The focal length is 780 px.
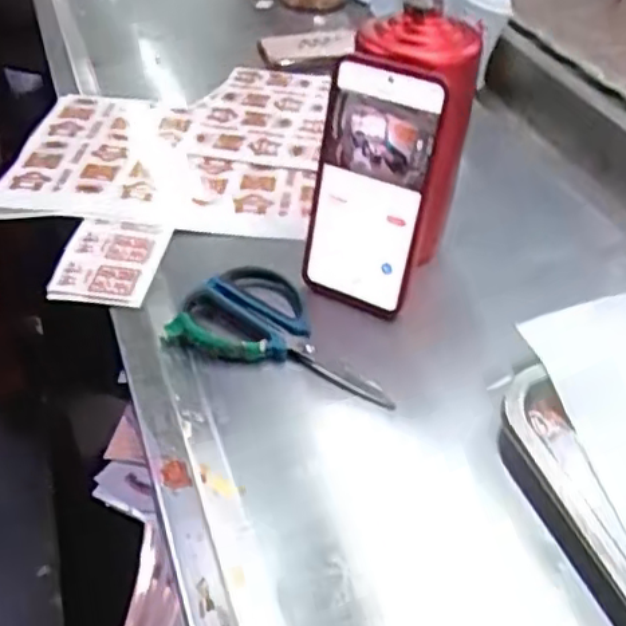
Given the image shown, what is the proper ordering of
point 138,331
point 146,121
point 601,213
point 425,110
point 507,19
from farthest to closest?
1. point 507,19
2. point 146,121
3. point 601,213
4. point 138,331
5. point 425,110

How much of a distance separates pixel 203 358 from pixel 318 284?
10.7 cm

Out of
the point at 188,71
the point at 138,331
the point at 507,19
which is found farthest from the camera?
the point at 188,71

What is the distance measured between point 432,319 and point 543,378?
0.100 meters

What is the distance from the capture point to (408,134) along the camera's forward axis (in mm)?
501

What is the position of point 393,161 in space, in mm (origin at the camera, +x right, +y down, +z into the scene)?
(53, -100, 514)

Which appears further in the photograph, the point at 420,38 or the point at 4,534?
the point at 4,534

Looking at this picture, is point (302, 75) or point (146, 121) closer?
point (146, 121)

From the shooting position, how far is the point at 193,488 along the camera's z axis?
1.440ft

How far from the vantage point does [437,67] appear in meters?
0.509

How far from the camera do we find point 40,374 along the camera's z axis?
1.179 meters

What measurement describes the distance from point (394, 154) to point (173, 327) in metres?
0.192

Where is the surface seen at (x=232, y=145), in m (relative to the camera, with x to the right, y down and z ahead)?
(-0.078, -0.162, 0.752)

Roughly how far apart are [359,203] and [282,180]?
18.1 cm

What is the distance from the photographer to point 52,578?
31.80 inches

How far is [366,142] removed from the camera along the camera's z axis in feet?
1.718

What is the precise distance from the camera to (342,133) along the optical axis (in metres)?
0.524

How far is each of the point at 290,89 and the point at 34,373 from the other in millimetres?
613

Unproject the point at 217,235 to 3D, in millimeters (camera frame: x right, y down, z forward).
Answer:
(-79, -64, 641)

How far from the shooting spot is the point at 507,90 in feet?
2.973

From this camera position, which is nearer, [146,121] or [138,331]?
[138,331]

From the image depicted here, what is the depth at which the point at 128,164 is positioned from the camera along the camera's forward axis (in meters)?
0.711

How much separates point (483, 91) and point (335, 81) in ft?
1.339
